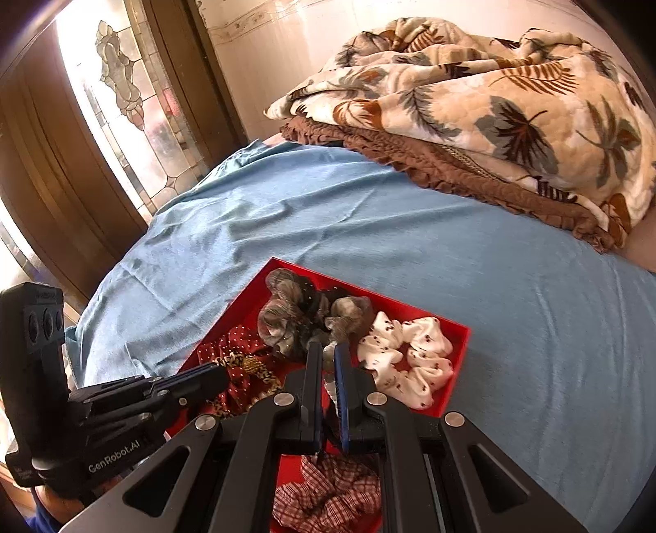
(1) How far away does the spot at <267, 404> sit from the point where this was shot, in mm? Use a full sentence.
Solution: The distance between the lens and the spot at <267, 404> is 75 mm.
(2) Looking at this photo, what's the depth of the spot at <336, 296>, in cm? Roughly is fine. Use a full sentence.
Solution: From the viewpoint of this photo, the spot at <336, 296> is 24 cm away.
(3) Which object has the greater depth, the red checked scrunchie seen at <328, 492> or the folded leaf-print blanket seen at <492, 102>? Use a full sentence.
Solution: Looking at the red checked scrunchie seen at <328, 492> and the folded leaf-print blanket seen at <492, 102>, the one further back is the folded leaf-print blanket.
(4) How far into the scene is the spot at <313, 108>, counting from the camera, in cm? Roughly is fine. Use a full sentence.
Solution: Relative to the camera, the spot at <313, 108> sits at a depth of 47 cm.
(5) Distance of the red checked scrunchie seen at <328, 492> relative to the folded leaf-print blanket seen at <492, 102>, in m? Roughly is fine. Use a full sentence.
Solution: The direct distance between the folded leaf-print blanket seen at <492, 102> and the red checked scrunchie seen at <328, 492> works out to 0.50 m.
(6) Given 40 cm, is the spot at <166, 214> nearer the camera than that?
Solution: no
